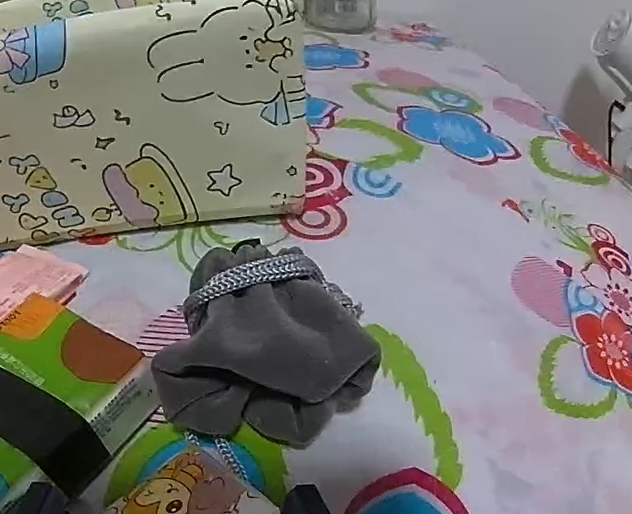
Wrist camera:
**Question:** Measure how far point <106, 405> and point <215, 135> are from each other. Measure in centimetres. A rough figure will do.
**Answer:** about 11 centimeters

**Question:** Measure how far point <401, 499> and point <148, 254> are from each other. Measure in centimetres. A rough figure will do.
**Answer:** about 14 centimeters

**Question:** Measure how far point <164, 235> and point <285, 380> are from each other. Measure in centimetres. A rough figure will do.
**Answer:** about 12 centimeters

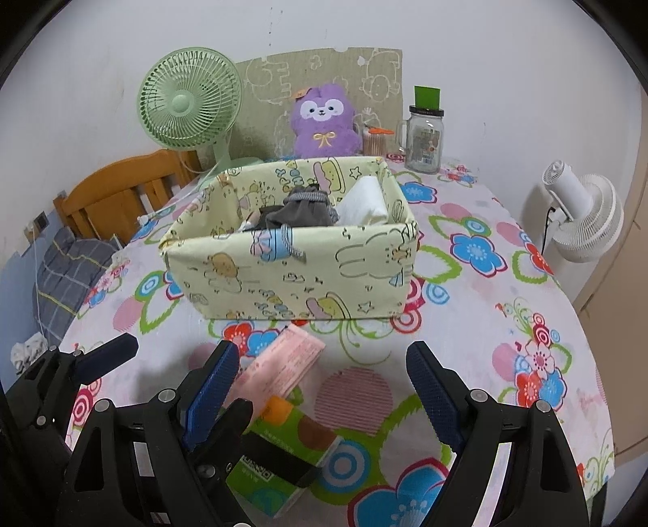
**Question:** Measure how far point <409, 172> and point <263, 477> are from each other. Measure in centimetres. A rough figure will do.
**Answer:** about 54 centimeters

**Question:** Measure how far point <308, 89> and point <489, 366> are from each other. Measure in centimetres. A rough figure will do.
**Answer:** about 59 centimeters

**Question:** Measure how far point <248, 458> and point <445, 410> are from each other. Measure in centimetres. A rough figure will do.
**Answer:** about 12 centimeters

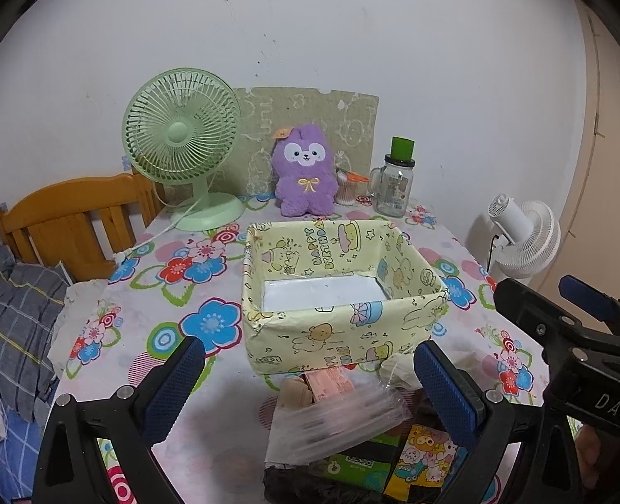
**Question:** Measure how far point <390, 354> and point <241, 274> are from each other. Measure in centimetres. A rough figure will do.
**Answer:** about 25 centimeters

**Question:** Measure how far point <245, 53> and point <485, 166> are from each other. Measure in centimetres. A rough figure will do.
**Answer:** about 80 centimeters

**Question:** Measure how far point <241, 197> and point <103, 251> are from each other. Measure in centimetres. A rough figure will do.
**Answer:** about 54 centimeters

